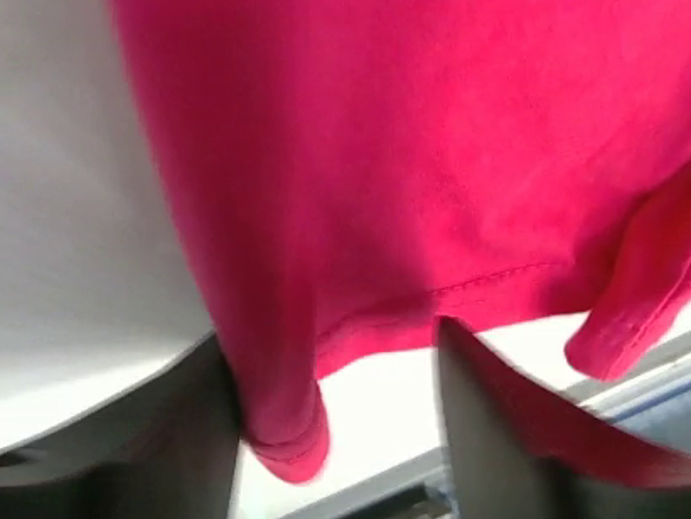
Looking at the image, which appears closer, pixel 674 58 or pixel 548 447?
pixel 548 447

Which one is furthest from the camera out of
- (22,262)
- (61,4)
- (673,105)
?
(673,105)

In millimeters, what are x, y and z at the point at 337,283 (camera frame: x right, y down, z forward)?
(-2, 5, 140)

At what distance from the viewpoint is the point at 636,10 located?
0.109 m

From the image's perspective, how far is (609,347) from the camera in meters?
0.196

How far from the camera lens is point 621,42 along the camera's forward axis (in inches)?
4.51

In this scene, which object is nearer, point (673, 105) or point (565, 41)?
point (565, 41)

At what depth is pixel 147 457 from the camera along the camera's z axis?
0.247 ft

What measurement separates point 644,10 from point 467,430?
0.076 m

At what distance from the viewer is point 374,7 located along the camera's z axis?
0.294ft

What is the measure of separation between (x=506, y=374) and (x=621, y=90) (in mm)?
61

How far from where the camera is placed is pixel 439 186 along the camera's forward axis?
126 mm

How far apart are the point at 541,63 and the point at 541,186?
0.116 feet

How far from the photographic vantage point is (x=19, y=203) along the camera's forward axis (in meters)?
0.097

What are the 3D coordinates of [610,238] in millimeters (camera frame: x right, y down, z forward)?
(69, -5, 170)

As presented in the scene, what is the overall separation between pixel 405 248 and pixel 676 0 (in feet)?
0.219

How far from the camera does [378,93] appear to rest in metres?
0.103

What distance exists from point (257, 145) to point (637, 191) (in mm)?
102

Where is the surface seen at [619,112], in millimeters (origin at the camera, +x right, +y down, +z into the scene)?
(54, -29, 130)

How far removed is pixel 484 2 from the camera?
9.5cm

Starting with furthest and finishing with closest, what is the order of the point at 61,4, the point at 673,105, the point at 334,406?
the point at 334,406
the point at 673,105
the point at 61,4

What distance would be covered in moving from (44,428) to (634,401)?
300mm

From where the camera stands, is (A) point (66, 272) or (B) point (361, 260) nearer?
(A) point (66, 272)
